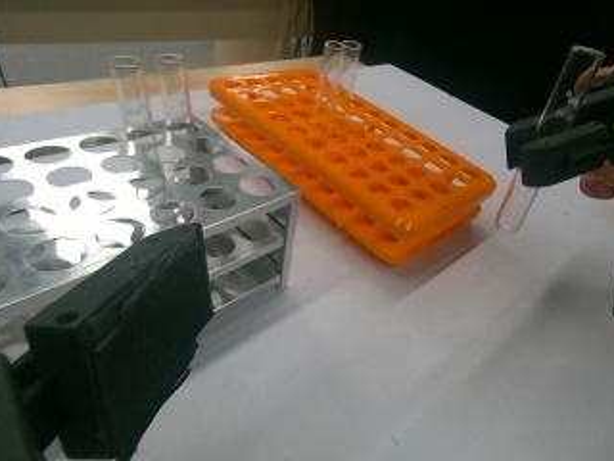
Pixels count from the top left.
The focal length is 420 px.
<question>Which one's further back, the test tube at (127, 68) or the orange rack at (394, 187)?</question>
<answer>the orange rack</answer>
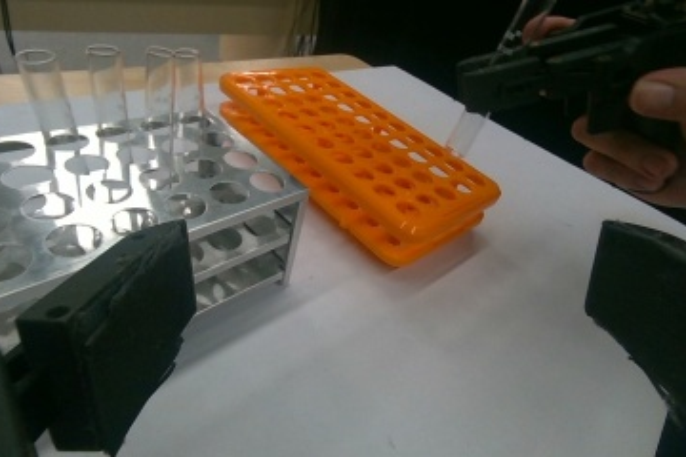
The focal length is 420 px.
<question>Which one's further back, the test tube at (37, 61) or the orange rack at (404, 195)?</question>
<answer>the orange rack</answer>
